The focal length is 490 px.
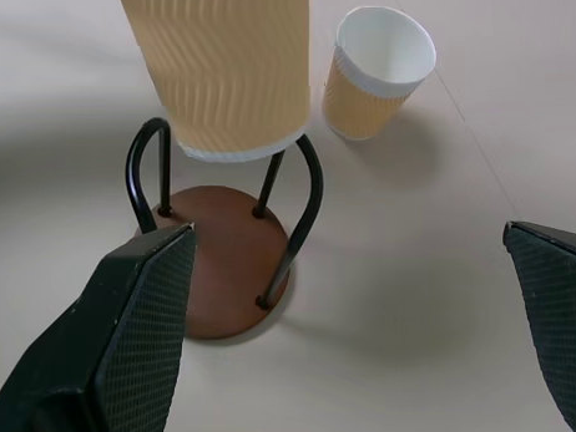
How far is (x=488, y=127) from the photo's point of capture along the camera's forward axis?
42.7 centimetres

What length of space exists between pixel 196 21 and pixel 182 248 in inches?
3.58

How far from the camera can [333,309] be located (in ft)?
1.098

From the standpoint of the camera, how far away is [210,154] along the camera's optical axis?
200mm

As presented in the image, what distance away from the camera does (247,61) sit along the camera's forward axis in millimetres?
169

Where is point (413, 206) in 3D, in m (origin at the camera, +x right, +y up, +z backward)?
(0.098, 0.008, -0.381)

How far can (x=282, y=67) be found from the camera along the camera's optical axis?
180 mm

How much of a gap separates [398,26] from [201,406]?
0.941 feet

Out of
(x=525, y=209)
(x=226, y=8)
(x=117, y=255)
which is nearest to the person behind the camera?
(x=117, y=255)

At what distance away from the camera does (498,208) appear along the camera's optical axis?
397mm

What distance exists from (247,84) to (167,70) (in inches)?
1.13

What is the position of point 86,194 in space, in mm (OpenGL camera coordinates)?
(-136, 15, -335)

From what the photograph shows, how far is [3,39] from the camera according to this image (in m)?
0.370

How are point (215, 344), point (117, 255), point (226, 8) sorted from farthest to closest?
1. point (215, 344)
2. point (226, 8)
3. point (117, 255)

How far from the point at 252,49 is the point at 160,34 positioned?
0.102ft

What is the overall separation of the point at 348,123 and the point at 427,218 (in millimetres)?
95

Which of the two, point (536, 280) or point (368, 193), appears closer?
point (536, 280)

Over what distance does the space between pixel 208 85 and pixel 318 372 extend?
0.210m

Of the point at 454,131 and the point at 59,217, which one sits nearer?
the point at 59,217

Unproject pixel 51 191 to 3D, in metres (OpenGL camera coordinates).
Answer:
(-0.159, 0.017, -0.332)

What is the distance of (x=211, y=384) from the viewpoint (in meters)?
0.301

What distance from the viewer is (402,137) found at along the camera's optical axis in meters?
0.404
